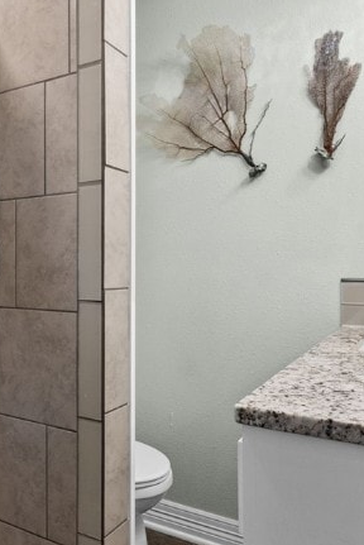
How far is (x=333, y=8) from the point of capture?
192 cm

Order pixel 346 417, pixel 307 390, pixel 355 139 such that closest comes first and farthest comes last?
pixel 346 417
pixel 307 390
pixel 355 139

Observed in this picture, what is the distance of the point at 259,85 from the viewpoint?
2.03 m

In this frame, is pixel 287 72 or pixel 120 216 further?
pixel 287 72

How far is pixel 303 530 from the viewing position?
2.65ft

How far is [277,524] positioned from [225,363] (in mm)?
1268

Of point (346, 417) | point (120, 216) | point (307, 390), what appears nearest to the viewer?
point (346, 417)

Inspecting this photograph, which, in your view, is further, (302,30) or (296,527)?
(302,30)

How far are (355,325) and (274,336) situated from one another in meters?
0.31

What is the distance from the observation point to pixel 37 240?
130 cm

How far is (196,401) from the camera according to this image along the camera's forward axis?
214cm

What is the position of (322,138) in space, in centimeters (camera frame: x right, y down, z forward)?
(53, -51, 192)

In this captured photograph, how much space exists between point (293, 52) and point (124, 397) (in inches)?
59.6

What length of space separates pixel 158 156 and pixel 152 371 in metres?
1.00

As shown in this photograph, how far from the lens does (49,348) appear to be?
1.28 metres

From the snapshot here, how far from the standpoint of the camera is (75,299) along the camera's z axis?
4.05ft

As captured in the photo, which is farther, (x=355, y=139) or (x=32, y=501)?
(x=355, y=139)

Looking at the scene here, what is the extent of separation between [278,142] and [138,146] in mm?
662

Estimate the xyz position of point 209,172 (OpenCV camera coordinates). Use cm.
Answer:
(11, -43, 213)

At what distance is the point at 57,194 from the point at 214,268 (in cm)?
100

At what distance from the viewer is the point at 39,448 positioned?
4.23ft

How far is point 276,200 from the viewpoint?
2006mm

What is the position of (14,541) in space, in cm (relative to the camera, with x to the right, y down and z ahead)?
(-49, 78, 132)
